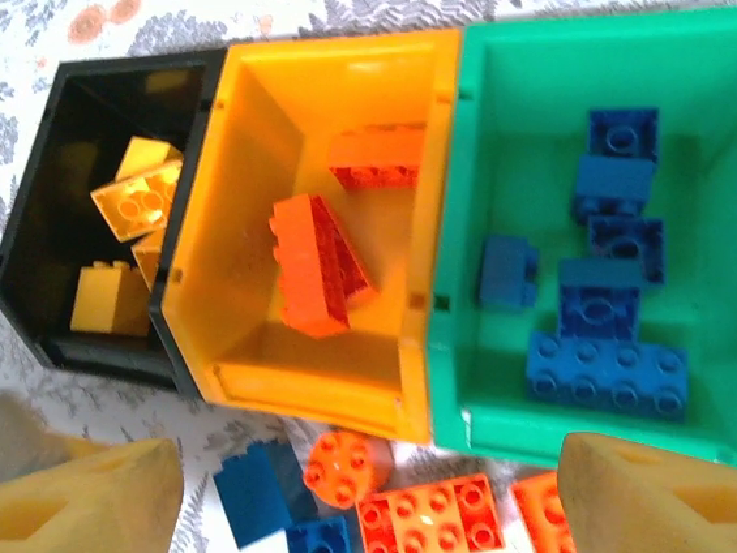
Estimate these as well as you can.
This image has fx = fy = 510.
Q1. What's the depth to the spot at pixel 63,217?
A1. About 30.0 centimeters.

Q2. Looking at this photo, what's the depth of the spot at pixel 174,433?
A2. Roughly 30.3 centimeters from the viewpoint.

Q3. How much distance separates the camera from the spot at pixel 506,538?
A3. Estimated at 23.7 centimeters.

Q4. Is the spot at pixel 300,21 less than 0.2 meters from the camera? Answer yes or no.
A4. no

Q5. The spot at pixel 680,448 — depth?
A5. About 18.7 centimeters from the camera.

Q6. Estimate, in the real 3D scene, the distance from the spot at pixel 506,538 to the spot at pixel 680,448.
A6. I get 9.2 centimeters.

